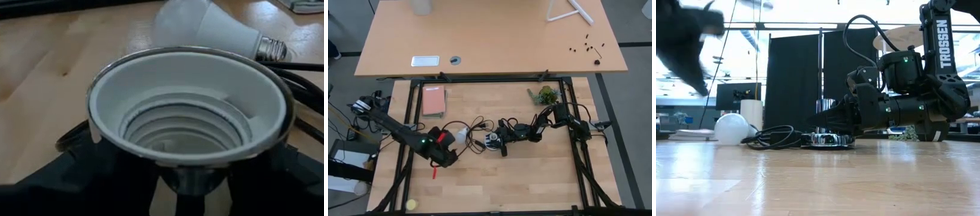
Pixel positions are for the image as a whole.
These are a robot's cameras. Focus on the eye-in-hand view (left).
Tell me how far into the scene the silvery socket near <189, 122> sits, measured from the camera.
0.11 m
